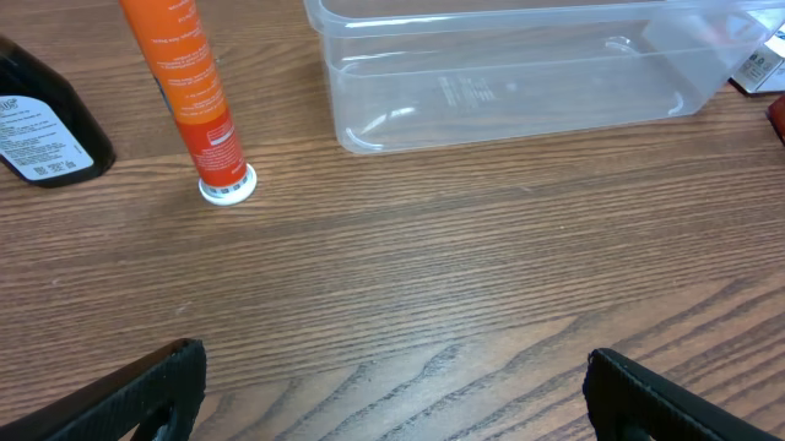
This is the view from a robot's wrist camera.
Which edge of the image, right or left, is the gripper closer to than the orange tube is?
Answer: Right.
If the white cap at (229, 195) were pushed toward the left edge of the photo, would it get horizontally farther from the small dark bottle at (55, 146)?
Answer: No.
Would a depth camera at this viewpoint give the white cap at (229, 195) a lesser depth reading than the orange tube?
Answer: No.
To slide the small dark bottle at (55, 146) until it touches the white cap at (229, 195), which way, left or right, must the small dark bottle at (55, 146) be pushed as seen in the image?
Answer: Right.
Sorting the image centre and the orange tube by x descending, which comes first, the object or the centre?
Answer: The centre.
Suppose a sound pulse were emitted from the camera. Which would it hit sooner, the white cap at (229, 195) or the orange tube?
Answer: The orange tube.
